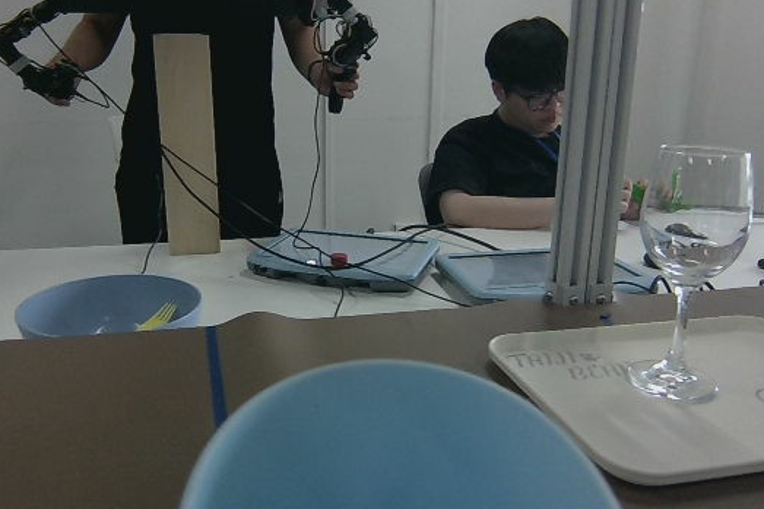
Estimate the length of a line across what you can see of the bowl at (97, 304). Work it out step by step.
Real span ≈ 19.6 cm
Edges: (16, 311), (201, 298)
Span in pixels = √((201 - 16)² + (311 - 298)²) = 185 px
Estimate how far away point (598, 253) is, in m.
0.716
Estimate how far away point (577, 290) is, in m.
0.721
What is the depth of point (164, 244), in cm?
131.3
